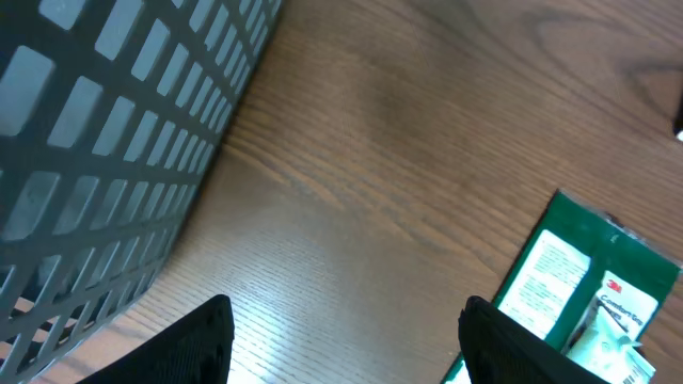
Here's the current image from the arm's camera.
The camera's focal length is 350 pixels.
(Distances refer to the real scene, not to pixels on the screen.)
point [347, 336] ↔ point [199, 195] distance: 19.5 centimetres
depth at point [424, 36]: 34.6 centimetres
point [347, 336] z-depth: 32.9 centimetres
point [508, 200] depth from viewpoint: 33.9 centimetres
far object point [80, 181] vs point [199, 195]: point [199, 195]
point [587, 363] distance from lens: 29.6 centimetres
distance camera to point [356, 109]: 34.0 centimetres
